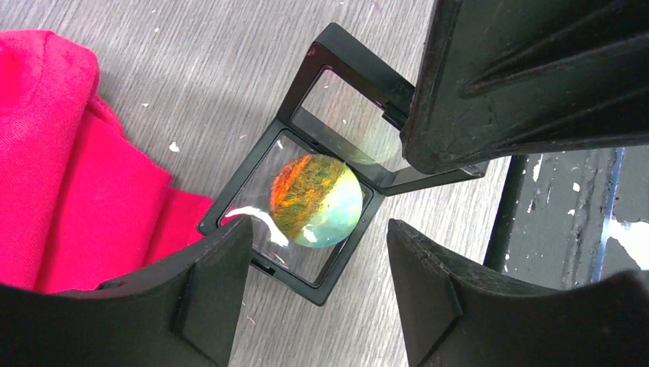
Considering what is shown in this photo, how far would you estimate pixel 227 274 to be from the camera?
0.110 m

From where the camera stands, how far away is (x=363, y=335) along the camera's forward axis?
0.182 metres

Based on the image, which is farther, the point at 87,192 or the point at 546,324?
the point at 87,192

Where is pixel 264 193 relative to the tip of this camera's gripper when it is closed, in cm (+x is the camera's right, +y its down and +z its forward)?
(-2.6, -1.4, 1.1)

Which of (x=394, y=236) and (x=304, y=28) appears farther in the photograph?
(x=304, y=28)

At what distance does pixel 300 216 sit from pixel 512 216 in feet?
0.454

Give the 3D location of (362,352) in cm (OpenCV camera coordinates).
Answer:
(2.1, 9.2, 18.0)

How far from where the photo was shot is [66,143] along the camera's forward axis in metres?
0.132

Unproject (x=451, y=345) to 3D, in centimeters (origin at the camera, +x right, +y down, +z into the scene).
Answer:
(2.9, 3.7, 7.5)

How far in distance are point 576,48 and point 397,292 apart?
0.098 metres

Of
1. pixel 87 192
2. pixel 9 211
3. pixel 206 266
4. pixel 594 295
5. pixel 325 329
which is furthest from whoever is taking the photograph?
pixel 325 329

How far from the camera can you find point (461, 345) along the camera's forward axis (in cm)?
6.9

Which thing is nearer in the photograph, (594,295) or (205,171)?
(594,295)

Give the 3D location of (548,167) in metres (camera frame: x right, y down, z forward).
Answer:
(0.142, -0.011, 0.209)

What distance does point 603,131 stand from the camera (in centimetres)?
6.8

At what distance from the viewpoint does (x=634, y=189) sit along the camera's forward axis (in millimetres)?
211

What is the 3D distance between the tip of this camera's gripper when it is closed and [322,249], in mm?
17

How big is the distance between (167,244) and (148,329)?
11.9 cm

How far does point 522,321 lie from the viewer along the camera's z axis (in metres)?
0.049

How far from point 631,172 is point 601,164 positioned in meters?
0.020

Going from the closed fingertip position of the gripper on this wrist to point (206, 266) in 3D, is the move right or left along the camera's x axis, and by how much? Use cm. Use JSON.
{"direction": "left", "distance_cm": 2.9}

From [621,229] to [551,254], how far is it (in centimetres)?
5.0

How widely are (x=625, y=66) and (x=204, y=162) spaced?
0.172m

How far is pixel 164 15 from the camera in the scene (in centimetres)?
19.0

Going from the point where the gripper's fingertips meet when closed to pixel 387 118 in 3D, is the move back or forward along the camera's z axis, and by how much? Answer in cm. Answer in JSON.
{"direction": "back", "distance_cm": 4.5}

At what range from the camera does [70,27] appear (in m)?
0.182

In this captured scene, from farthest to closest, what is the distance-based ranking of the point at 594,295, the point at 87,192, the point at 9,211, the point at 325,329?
the point at 325,329 → the point at 87,192 → the point at 9,211 → the point at 594,295
